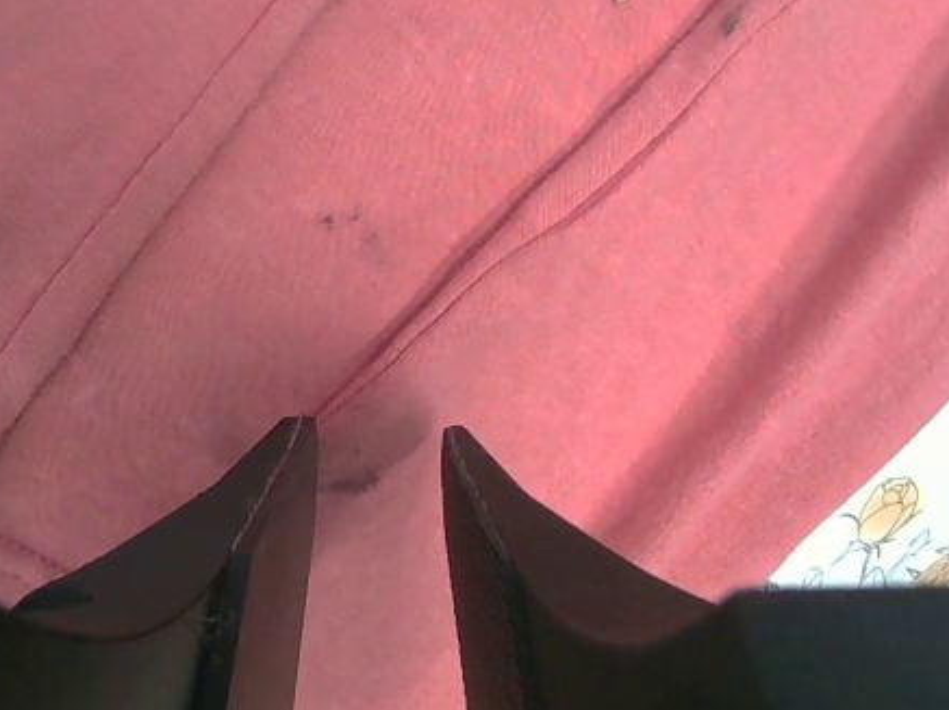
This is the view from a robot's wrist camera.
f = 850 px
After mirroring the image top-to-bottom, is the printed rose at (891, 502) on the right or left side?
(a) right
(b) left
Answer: (a) right
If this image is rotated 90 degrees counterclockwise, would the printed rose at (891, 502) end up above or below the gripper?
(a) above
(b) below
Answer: (a) above
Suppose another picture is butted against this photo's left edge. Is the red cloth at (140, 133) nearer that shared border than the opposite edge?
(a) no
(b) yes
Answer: (b) yes
